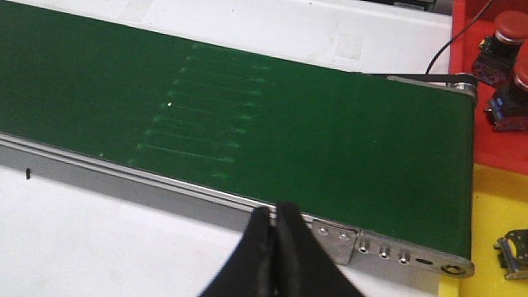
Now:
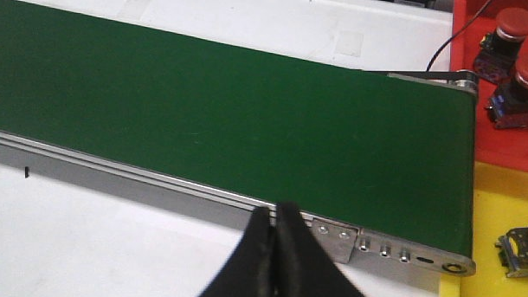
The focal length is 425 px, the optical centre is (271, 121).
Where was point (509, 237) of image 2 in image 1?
[508, 239]
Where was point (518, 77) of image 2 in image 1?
[517, 80]
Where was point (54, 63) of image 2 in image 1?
[55, 65]
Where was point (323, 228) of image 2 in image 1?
[323, 229]
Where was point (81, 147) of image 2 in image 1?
[83, 149]
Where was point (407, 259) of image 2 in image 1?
[406, 260]
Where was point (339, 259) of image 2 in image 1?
[339, 260]
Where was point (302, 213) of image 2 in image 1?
[302, 215]
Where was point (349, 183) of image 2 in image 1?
[348, 185]
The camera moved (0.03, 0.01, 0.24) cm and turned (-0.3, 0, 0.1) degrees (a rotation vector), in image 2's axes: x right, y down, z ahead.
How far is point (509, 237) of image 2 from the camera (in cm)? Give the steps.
Match in image 1: (508, 239)
Lens distortion: small
Corrected for the turn = (508, 239) rotated by (0.3, 0, -0.1) degrees = (508, 236)
Disparity in x = 508 − 509 = -1 px, too small to triangulate
Estimated depth ≈ 33.0 cm
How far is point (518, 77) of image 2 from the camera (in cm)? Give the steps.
Match in image 1: (517, 80)
Lens distortion: small
Corrected for the turn = (517, 80) rotated by (0.3, 0, -0.1) degrees = (517, 77)
Disparity in x = 517 − 518 = -1 px, too small to triangulate
Estimated depth ≈ 38.5 cm
